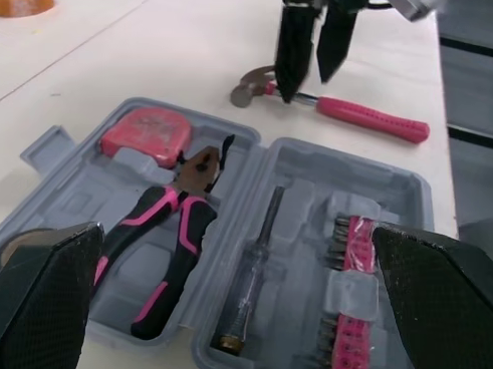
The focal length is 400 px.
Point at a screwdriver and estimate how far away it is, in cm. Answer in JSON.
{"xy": [249, 278], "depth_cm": 22.4}
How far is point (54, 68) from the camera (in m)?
0.396
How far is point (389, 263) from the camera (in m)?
0.096
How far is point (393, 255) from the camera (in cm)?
9.4
